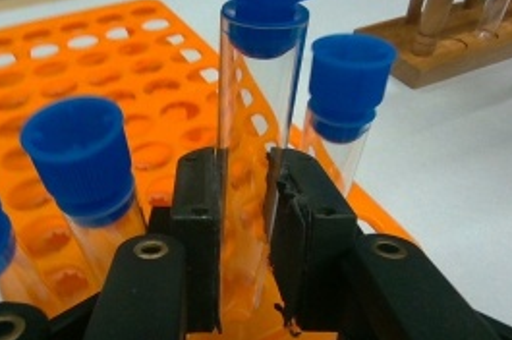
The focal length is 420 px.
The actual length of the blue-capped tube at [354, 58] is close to 1 in.
